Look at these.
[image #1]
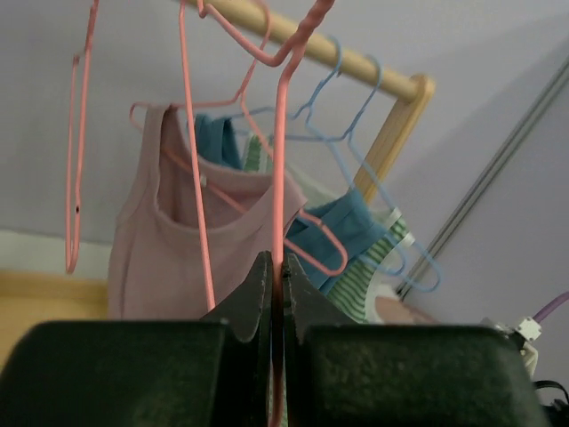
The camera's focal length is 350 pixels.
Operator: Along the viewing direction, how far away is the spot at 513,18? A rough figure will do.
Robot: The spot at 513,18 sits about 77 cm away.
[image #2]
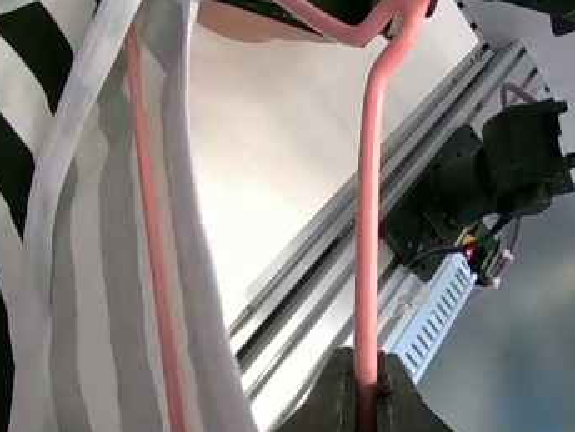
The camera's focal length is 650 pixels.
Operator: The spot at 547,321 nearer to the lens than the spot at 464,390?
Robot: Nope.
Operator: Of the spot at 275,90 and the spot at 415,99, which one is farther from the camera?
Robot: The spot at 415,99 is farther.
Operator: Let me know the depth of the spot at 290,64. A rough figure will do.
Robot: The spot at 290,64 sits about 57 cm away.
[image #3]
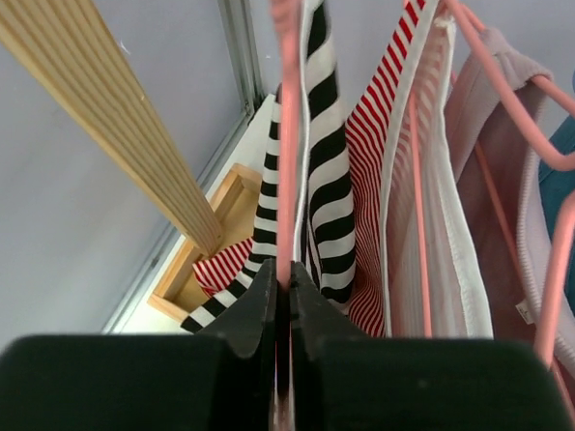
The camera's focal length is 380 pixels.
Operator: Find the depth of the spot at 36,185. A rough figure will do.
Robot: It's roughly 35 cm from the lens.
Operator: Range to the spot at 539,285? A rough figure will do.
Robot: Estimated at 17 cm.
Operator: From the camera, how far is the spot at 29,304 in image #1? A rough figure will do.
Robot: The spot at 29,304 in image #1 sits about 59 cm away.
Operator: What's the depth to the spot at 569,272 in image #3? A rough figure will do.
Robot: Around 24 cm.
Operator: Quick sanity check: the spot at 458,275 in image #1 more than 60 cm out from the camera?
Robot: Yep.
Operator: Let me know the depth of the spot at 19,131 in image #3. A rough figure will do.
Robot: About 31 cm.
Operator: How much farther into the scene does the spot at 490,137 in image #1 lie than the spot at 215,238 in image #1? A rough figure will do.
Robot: The spot at 490,137 in image #1 sits 51 cm further back.
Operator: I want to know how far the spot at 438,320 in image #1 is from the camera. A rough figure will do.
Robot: 106 cm.
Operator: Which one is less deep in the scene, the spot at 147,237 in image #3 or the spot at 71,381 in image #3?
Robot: The closer one is the spot at 71,381 in image #3.
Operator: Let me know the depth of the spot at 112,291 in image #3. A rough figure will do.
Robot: Roughly 55 cm.
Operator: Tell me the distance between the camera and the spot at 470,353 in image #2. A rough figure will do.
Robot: 60 cm.
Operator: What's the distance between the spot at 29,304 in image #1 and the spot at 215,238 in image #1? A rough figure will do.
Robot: About 41 cm.
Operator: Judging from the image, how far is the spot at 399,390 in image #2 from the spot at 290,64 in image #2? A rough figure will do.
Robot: Close to 50 cm.
